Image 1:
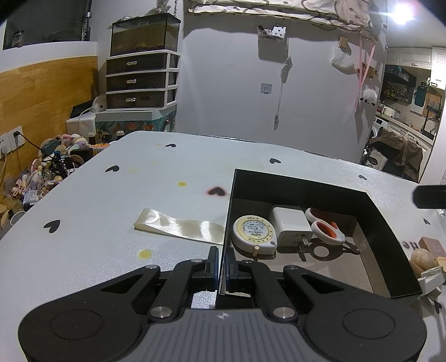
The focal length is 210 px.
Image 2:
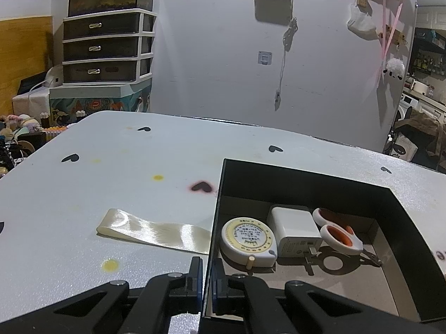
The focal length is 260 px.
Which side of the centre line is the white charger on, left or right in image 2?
right

